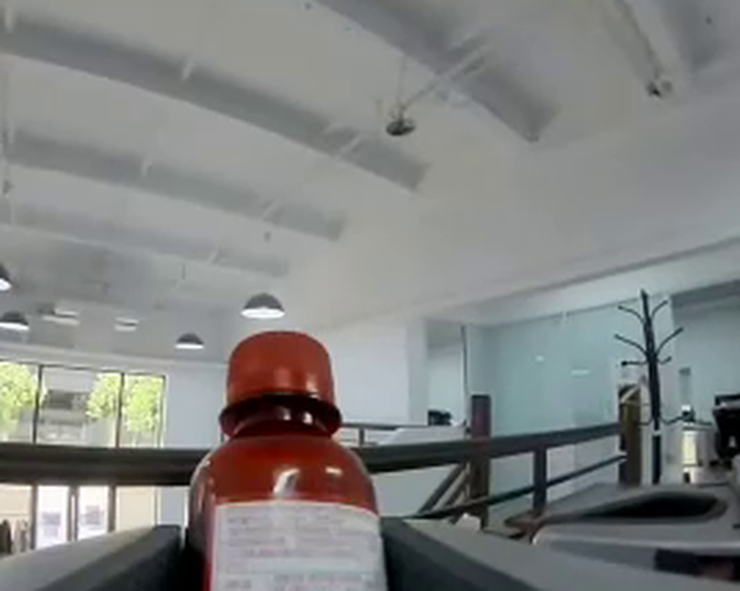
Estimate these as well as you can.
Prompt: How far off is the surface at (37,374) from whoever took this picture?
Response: Depth: 489.1 centimeters.

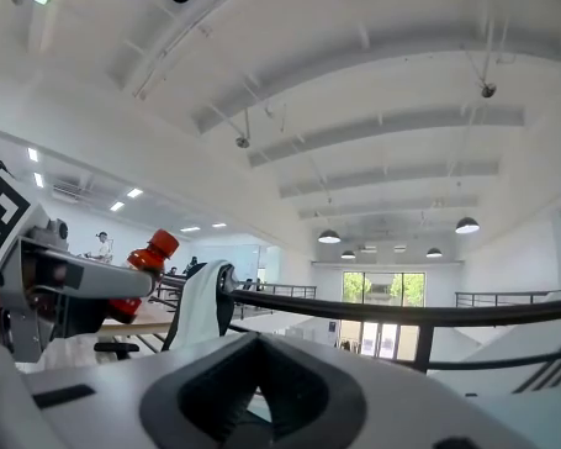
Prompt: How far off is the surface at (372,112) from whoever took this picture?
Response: Depth: 275.8 centimeters.

